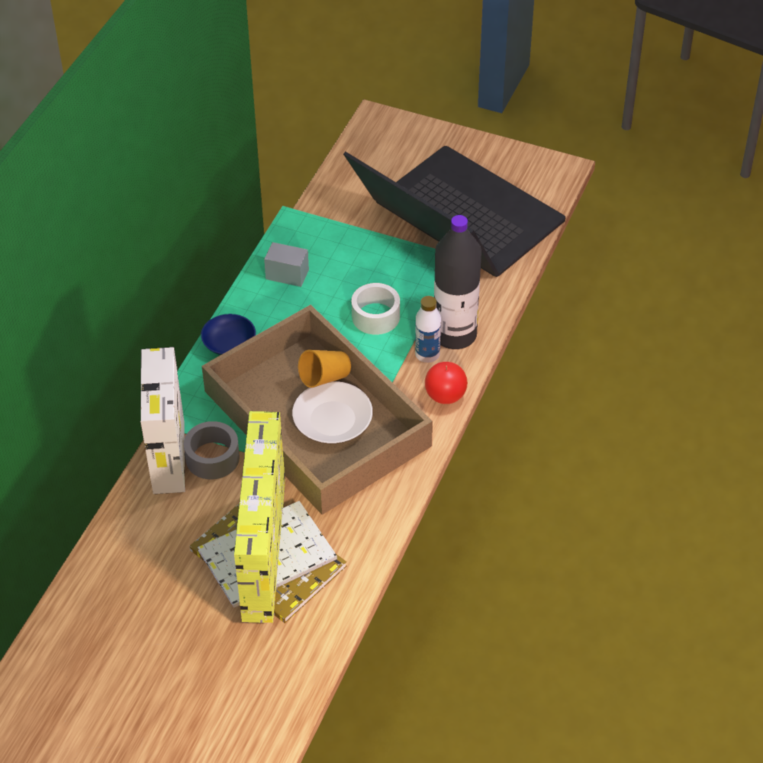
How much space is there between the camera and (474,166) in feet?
12.57

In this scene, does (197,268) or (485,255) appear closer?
(485,255)

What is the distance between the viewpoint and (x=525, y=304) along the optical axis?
11.780 feet

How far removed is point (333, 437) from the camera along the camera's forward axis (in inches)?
131.40

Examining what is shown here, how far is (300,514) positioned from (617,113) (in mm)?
2389

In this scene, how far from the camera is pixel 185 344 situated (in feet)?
13.79

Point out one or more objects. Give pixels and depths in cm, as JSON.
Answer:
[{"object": "box", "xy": [260, 517], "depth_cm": 294.9}, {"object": "bowl", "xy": [226, 333], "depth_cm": 352.4}]

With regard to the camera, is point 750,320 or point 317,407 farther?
point 750,320

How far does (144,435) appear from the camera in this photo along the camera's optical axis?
10.284 ft

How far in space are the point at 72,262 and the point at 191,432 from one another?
467 millimetres

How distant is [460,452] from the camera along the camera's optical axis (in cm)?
435.9

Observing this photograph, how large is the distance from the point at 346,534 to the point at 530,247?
2.682 ft

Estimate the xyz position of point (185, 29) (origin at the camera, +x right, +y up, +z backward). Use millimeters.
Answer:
(-409, 735, -3684)

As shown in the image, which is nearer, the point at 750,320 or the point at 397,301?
the point at 397,301

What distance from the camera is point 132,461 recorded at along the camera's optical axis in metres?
3.32

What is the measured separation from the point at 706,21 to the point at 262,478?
2329mm

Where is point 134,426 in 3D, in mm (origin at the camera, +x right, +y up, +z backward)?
(-567, -103, -4054)

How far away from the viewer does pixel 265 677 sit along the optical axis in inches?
118.54
